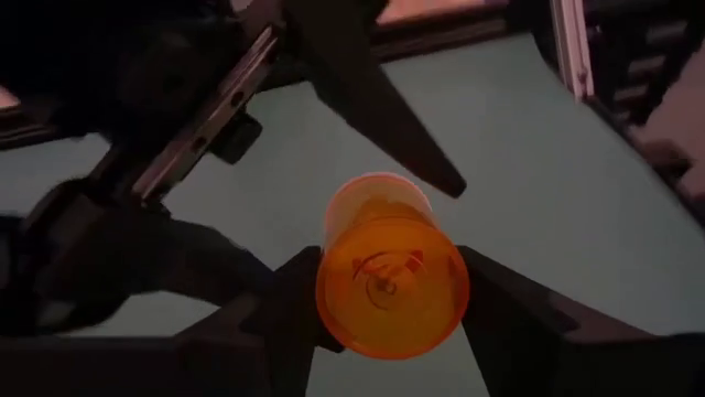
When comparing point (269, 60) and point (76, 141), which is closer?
point (269, 60)

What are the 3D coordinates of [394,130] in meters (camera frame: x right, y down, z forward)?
(0.011, -0.020, 0.102)

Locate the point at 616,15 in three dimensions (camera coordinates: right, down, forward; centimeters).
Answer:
(30.0, -21.4, 40.6)

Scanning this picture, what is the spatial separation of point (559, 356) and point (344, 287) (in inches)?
1.82

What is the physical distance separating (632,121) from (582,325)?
1.070 feet

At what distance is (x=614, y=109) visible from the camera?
312 millimetres

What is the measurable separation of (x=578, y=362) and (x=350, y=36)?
90 millimetres

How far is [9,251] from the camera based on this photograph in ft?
0.296

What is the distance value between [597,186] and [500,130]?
0.088m

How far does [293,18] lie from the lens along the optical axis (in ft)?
0.305

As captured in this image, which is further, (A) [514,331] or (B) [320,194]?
(B) [320,194]

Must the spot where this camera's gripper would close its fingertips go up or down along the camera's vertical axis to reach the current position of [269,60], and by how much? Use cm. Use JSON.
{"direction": "up", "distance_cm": 6.5}

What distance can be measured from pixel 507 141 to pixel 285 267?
0.271m

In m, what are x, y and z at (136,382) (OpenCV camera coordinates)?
(-0.022, 0.018, 0.036)

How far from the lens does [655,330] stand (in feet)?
0.677

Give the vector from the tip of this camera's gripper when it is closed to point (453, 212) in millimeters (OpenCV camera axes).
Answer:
(64, -11, 163)

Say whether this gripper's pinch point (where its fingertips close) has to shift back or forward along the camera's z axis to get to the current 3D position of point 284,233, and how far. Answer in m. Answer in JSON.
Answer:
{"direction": "forward", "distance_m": 0.176}

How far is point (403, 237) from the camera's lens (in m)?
0.086

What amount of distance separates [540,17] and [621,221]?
0.846ft

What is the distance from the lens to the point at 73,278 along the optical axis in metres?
0.091

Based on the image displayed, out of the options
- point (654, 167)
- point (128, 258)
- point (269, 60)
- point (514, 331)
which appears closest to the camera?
point (514, 331)

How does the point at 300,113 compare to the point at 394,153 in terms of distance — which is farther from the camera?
the point at 300,113

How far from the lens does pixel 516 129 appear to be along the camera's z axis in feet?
1.023

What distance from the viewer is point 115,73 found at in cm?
9.4

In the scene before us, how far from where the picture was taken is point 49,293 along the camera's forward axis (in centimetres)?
9.2

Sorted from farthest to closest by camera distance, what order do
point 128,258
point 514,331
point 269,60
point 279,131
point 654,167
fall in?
1. point 279,131
2. point 654,167
3. point 269,60
4. point 128,258
5. point 514,331

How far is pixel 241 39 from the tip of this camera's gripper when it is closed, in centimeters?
8.4
